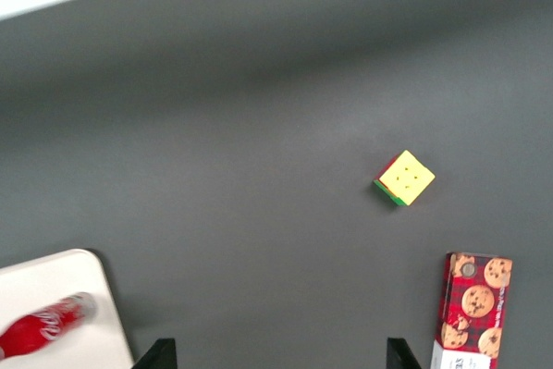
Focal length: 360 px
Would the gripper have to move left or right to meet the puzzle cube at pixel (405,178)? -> right
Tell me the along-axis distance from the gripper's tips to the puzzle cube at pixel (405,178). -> 0.36 m
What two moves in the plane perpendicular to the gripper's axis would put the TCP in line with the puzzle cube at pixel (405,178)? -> right by 0.16 m, up by 0.07 m
